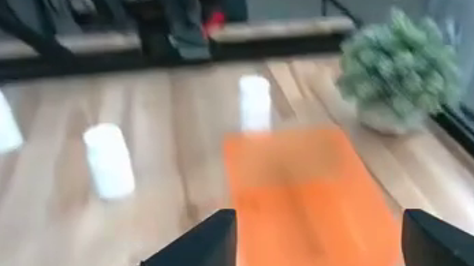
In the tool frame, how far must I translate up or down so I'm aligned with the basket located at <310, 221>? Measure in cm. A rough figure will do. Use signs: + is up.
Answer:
-17
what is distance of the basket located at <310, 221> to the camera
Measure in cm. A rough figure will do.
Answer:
46
